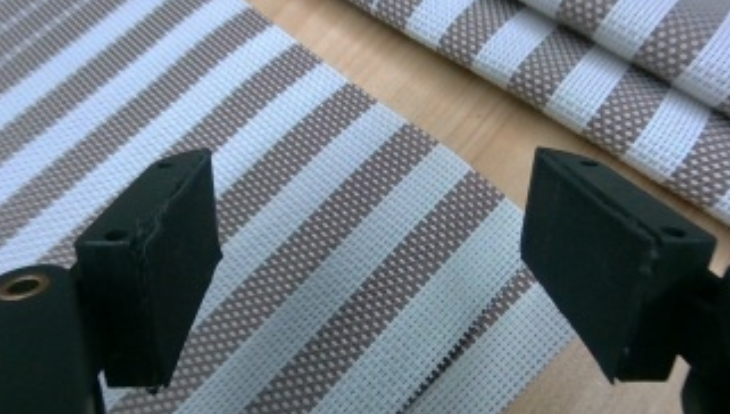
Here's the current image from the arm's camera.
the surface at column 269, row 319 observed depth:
5.0in.
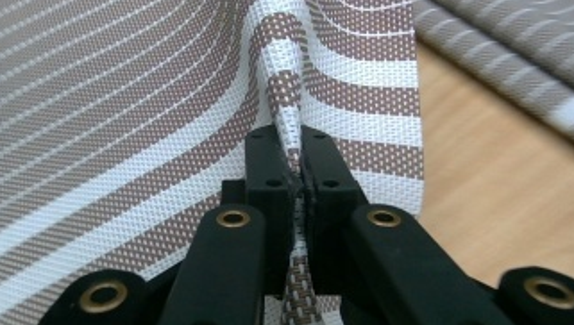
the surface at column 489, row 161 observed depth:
7.7in.
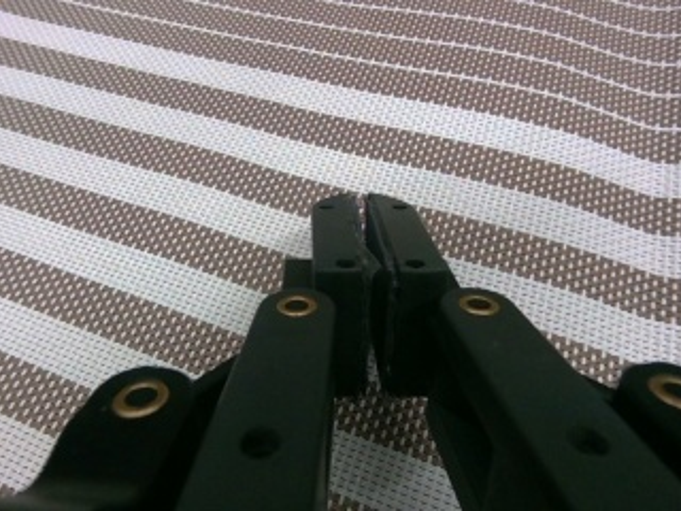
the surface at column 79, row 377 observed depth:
4.9in.
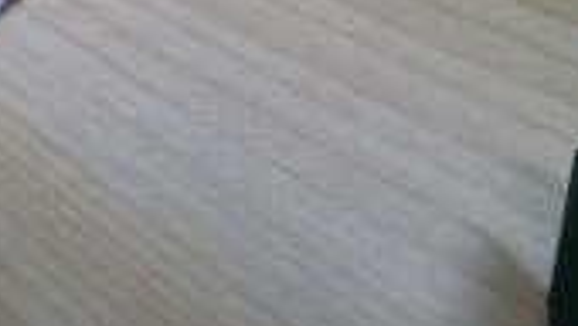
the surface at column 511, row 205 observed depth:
4.6in.
